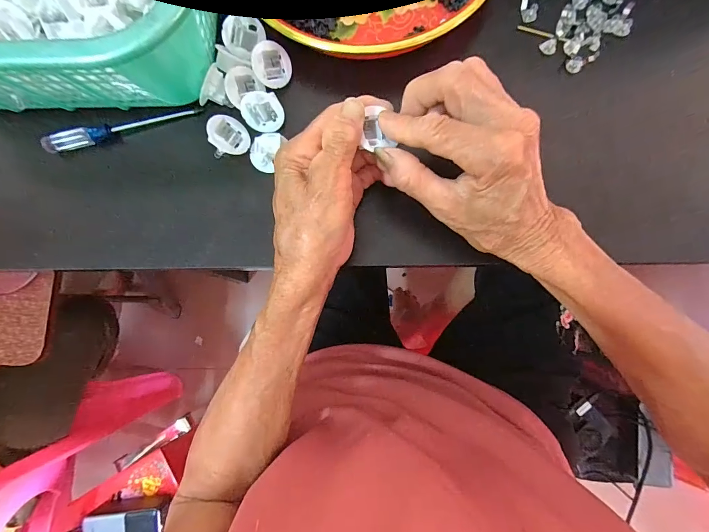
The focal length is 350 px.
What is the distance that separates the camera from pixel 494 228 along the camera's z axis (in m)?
0.213

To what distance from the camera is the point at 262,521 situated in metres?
0.188

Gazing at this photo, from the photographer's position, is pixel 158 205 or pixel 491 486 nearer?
pixel 491 486

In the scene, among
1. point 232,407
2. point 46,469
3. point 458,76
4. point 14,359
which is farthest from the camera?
point 46,469

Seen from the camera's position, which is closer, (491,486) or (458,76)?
(458,76)

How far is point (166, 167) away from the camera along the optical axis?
635mm

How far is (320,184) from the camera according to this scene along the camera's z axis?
204 millimetres

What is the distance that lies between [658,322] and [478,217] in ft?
0.440

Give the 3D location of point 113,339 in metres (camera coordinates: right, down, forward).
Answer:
(-0.518, 0.158, 0.753)

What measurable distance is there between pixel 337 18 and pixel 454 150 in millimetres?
178

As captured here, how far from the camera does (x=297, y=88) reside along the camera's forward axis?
30.1 centimetres

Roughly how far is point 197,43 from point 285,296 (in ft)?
0.626

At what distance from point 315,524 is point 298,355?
103mm

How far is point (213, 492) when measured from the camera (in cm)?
25.1

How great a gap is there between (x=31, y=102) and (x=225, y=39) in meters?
0.155

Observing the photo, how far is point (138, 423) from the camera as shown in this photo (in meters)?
0.896

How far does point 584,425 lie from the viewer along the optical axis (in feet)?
1.899

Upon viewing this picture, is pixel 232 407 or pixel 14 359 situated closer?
pixel 232 407

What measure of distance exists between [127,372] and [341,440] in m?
1.037

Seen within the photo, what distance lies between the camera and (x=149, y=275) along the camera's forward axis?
0.952m

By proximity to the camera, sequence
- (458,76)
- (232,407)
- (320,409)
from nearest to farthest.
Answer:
(458,76) → (232,407) → (320,409)

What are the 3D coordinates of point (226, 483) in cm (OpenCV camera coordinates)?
(-9.2, 15.6, 25.2)

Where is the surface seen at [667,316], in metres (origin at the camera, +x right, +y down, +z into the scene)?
(0.199, 0.032, 0.223)
